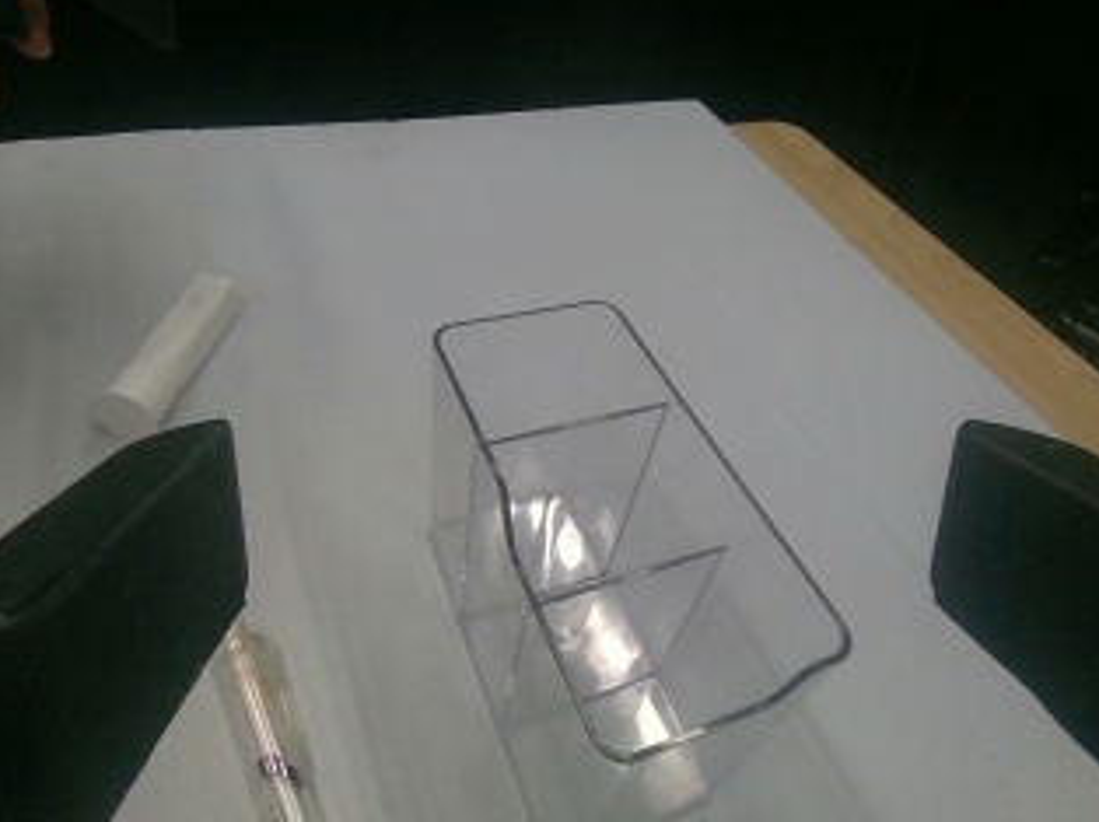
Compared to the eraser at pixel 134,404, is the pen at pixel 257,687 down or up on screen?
Down

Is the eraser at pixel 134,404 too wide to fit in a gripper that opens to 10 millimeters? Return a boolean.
True

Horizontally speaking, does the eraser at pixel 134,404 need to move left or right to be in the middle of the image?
Right

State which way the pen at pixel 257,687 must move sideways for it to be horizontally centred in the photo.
Right

